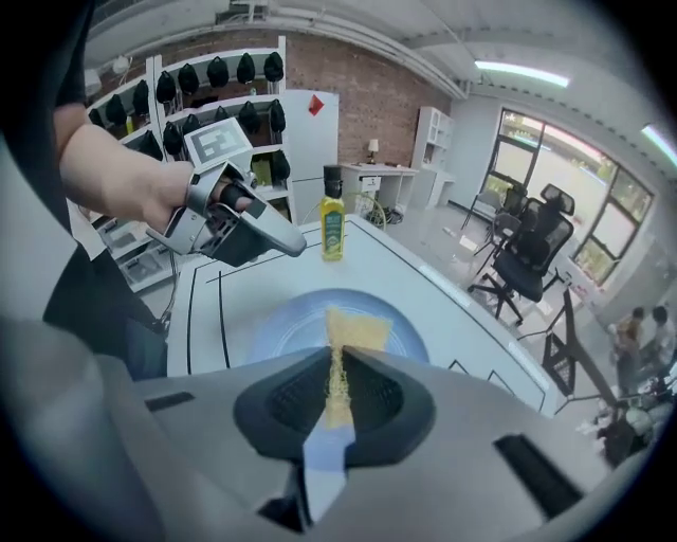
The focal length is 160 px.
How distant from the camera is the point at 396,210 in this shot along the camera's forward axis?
241.1 centimetres

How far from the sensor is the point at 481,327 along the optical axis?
0.247 metres

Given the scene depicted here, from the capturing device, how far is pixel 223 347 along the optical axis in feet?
0.718

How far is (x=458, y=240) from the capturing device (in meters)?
2.040

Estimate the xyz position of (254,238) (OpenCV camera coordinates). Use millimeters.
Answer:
(-105, -37, 188)

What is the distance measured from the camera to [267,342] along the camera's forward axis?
8.70 inches

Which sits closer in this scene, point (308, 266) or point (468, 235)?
point (308, 266)

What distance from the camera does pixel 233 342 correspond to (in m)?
0.229

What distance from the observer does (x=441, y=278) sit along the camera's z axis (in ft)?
1.135

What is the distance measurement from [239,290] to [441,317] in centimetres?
42.1

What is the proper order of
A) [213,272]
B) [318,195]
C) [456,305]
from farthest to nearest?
[318,195], [213,272], [456,305]

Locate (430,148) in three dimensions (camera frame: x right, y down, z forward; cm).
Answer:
(192.6, -247.7, 257.2)

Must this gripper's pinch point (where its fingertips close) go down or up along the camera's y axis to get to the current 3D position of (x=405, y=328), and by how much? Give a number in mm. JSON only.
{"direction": "down", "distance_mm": 43}

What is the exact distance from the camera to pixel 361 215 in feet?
7.438

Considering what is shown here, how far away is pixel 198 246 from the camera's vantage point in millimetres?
143

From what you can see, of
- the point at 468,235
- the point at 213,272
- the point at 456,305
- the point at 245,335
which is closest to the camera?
the point at 245,335

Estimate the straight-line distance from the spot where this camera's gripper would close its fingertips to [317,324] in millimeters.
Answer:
157

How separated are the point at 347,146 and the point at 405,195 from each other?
1.248 m

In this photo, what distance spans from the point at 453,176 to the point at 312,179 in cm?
328.9

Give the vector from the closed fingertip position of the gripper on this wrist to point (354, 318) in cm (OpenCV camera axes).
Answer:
(2.1, -1.5, 1.2)

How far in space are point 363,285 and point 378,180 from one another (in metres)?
2.074

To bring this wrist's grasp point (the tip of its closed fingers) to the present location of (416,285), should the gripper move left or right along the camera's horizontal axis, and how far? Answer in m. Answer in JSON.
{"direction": "right", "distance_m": 0.183}

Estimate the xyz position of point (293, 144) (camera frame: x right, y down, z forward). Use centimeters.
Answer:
(-40.4, -114.7, 123.5)

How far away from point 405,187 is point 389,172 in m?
0.556

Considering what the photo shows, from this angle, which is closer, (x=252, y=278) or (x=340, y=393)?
(x=340, y=393)

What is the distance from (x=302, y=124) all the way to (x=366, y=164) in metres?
1.324

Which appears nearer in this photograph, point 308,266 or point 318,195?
point 308,266
